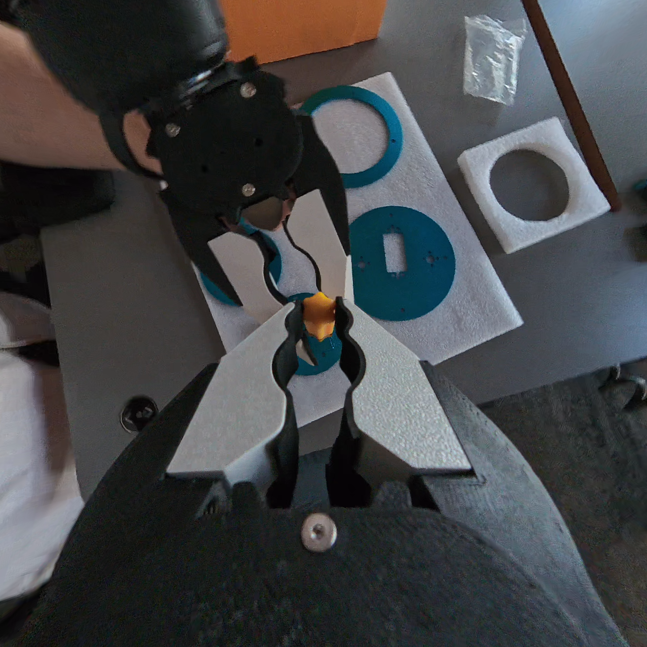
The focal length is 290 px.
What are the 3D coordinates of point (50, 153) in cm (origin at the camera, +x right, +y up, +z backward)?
(-23.9, 14.7, -25.8)

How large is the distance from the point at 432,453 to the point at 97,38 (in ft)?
0.394

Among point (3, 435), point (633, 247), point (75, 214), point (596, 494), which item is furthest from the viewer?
point (596, 494)

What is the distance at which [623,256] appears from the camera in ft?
1.017

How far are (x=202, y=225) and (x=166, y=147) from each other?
0.038 meters

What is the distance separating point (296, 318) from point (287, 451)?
0.063 metres

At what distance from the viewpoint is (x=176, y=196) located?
0.152m

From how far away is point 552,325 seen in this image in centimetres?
29.6

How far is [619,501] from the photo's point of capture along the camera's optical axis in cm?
92.1

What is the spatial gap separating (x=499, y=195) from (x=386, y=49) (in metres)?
0.214

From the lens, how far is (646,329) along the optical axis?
0.298 m

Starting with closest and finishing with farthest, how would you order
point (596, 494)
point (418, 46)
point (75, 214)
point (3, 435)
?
1. point (3, 435)
2. point (75, 214)
3. point (418, 46)
4. point (596, 494)

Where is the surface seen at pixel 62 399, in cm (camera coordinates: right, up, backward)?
(-27.1, -8.0, -30.2)

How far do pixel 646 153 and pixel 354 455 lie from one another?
0.490 meters

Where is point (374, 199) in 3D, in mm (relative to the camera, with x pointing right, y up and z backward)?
(54, 129, -310)

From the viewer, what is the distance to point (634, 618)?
2.843 ft

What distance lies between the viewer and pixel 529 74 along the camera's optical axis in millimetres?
343

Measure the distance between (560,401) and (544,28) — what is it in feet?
3.338

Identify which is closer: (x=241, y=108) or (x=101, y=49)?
(x=101, y=49)

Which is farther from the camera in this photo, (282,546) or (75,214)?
(75,214)

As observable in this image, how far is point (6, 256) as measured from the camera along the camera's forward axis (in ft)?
3.386

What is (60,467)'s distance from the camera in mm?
290

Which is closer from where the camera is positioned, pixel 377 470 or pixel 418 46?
pixel 377 470
